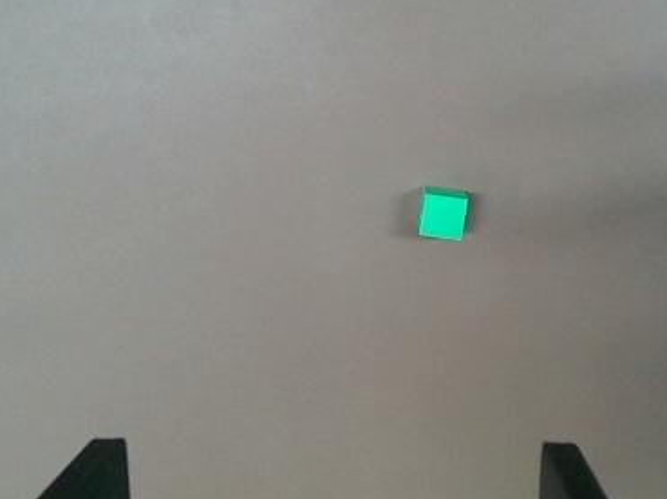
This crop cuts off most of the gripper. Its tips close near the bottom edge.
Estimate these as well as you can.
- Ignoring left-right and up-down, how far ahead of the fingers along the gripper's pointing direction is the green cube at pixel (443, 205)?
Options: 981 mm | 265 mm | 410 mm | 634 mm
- 410 mm
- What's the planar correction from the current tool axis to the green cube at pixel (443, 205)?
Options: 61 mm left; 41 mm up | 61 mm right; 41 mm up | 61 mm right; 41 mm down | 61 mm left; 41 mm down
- 61 mm right; 41 mm up
